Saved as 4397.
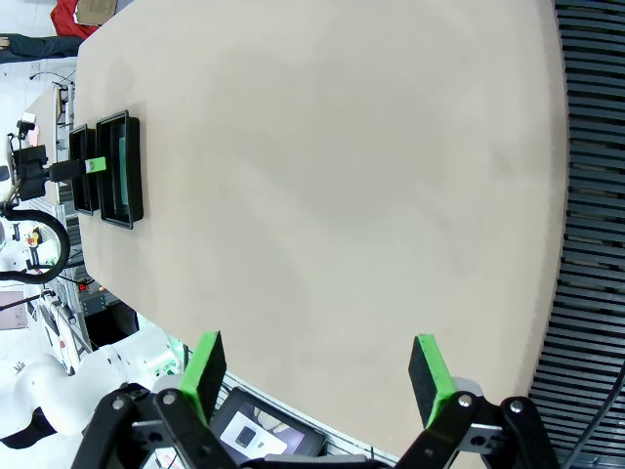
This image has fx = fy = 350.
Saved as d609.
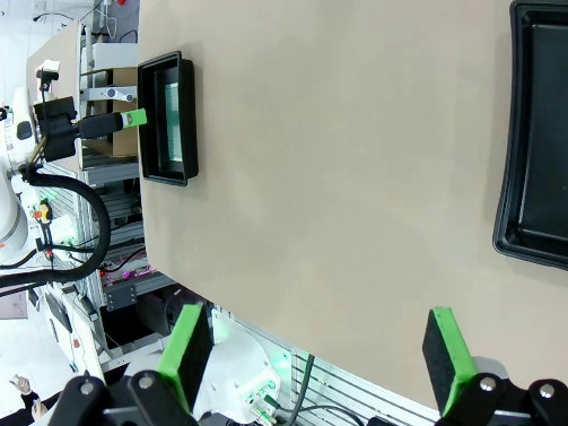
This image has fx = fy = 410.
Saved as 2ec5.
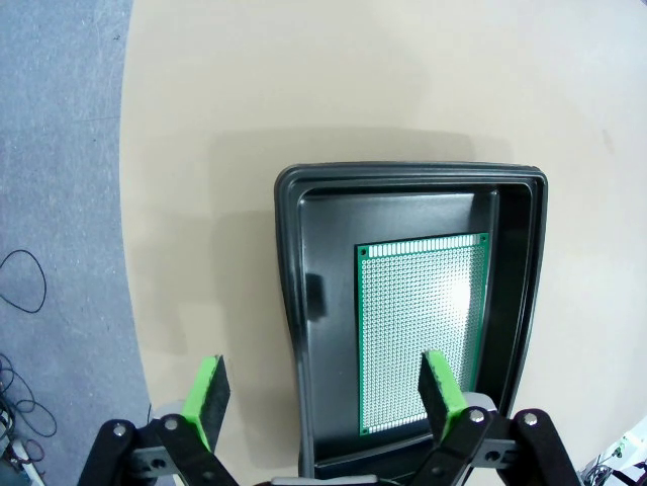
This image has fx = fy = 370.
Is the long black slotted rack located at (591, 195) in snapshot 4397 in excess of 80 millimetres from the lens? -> yes
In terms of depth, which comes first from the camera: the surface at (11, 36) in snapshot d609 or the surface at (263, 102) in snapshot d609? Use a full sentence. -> Comparing the surface at (11, 36) in snapshot d609 with the surface at (263, 102) in snapshot d609, the nearer to the camera is the surface at (263, 102) in snapshot d609.
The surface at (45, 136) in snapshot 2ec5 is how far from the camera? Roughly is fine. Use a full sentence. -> From where the picture was taken, the surface at (45, 136) in snapshot 2ec5 is about 766 millimetres away.
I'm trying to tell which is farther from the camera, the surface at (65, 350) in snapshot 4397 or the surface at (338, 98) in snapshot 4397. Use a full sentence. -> Comparing the surface at (65, 350) in snapshot 4397 with the surface at (338, 98) in snapshot 4397, the object at greater depth is the surface at (65, 350) in snapshot 4397.
